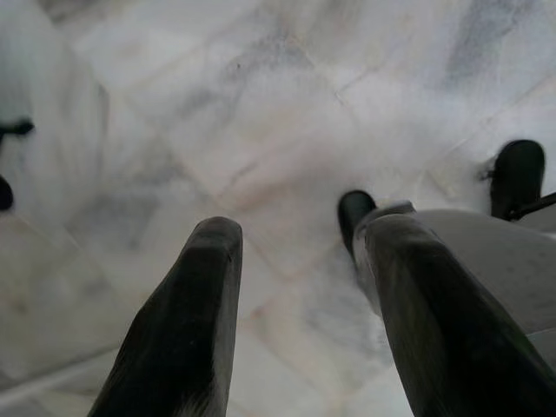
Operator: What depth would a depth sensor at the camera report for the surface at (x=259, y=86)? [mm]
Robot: 601 mm
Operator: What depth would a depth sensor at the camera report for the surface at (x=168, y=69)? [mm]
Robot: 609 mm
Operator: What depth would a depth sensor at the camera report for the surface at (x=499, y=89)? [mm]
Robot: 573 mm
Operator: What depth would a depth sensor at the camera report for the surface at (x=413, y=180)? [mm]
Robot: 603 mm
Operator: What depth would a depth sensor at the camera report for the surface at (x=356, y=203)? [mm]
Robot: 593 mm
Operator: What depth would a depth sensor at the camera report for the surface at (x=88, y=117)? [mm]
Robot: 634 mm
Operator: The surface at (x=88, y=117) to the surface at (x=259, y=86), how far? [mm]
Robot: 315 mm
